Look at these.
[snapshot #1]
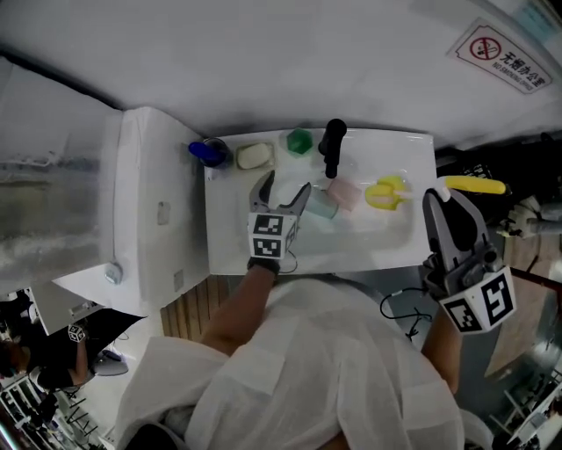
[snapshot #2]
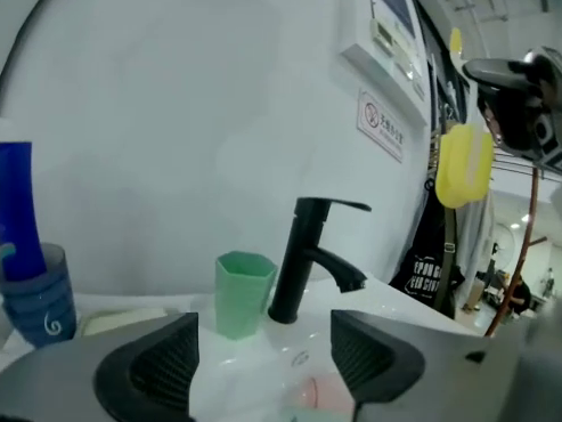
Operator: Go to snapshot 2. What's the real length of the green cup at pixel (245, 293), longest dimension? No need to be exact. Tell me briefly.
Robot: Estimated 11 cm.
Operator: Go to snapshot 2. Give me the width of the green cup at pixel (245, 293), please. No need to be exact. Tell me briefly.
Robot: Close to 6 cm.
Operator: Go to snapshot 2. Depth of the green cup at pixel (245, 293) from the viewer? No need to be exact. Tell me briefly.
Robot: Looks like 17 cm.
